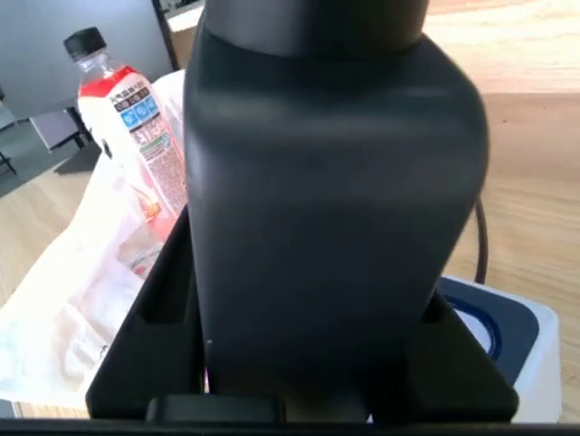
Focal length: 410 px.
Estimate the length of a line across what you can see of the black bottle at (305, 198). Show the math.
True size: about 3.7 cm
Opposite edges: (189, 198), (475, 198)
Apparent size = 475 - 189 = 286 px
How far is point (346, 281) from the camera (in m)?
0.060
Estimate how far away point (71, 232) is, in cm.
41.6
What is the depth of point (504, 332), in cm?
15.3
